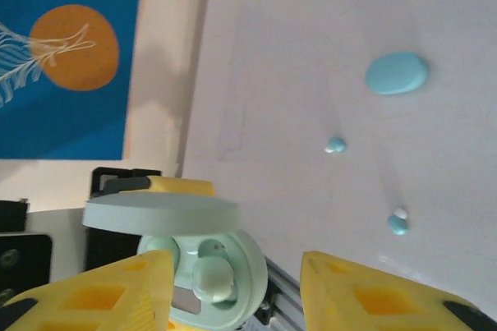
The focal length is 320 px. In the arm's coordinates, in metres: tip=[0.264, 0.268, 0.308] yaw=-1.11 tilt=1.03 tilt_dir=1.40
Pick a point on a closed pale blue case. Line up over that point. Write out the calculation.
Closed pale blue case: pixel (397, 73)
Where the gripper would land: right of the image
Gap right in the image ~ -0.083 m
Gap up in the image ~ 0.129 m
Image right, in the arm's axes = (cos(yaw), sin(yaw)) = (cos(-1.11), sin(-1.11)) = (0.445, -0.896)
Image up, in the arm's axes = (-sin(yaw), cos(yaw)) = (0.896, 0.445)
Move = gap right * image right + gap up * image up = -0.083 * (0.445, -0.896) + 0.129 * (0.896, 0.445) = (0.079, 0.132) m
Goal = tip + move = (0.264, 0.268) + (0.079, 0.132) = (0.343, 0.400) m
Length of the move = sqrt(0.079**2 + 0.132**2) = 0.154 m
Lined up before moving (within 0.02 m)? 0.154 >= 0.02, so no
